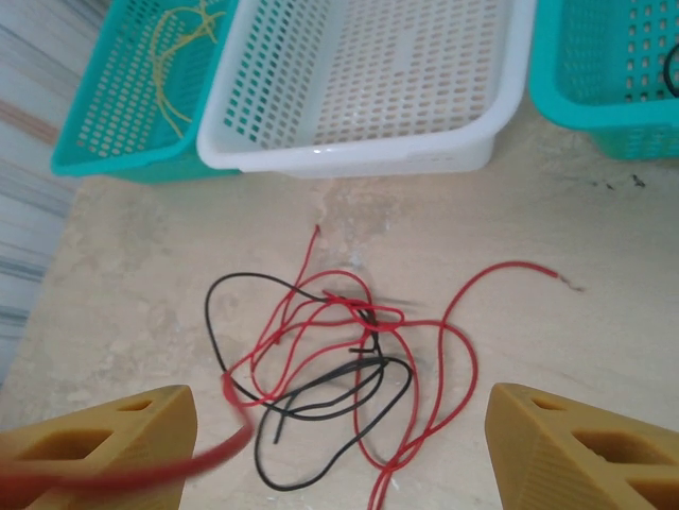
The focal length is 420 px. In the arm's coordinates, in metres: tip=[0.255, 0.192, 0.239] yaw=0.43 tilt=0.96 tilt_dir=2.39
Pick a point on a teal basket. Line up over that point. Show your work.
Teal basket: pixel (599, 50)
Going straight down, the gripper lands at: (505, 419)
Gap right in the image ≈ 0.106 m
Gap up in the image ≈ 0.245 m
Image right, in the arm's axes = (cos(yaw), sin(yaw)) = (cos(0.43), sin(0.43)) = (0.909, 0.417)
Image up, in the arm's axes = (-sin(yaw), cos(yaw)) = (-0.417, 0.909)
Move = gap right × image right + gap up × image up = 0.106 × (0.909, 0.417) + 0.245 × (-0.417, 0.909) = (-0.006, 0.267) m
New position = tip + move = (0.255, 0.192) + (-0.006, 0.267) = (0.249, 0.459) m
Length of the move = √((-0.006)² + 0.267²) = 0.267 m
Lined up before moving (within 0.02 m)? 0.267 ≥ 0.02, so no
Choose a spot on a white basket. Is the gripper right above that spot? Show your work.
White basket: pixel (331, 87)
Going straight down, the gripper lands at: (505, 419)
Gap right in the image ≈ -0.126 m
Gap up in the image ≈ 0.330 m
Image right, in the arm's axes = (cos(yaw), sin(yaw)) = (cos(0.43), sin(0.43)) = (0.909, 0.417)
Image up, in the arm's axes = (-sin(yaw), cos(yaw)) = (-0.417, 0.909)
Move = gap right × image right + gap up × image up = -0.126 × (0.909, 0.417) + 0.330 × (-0.417, 0.909) = (-0.252, 0.247) m
New position = tip + move = (0.255, 0.192) + (-0.252, 0.247) = (0.003, 0.439) m
Length of the move = √((-0.252)² + 0.247²) = 0.353 m
Lined up (within 0.02 m)? 0.353 ≥ 0.02, so no
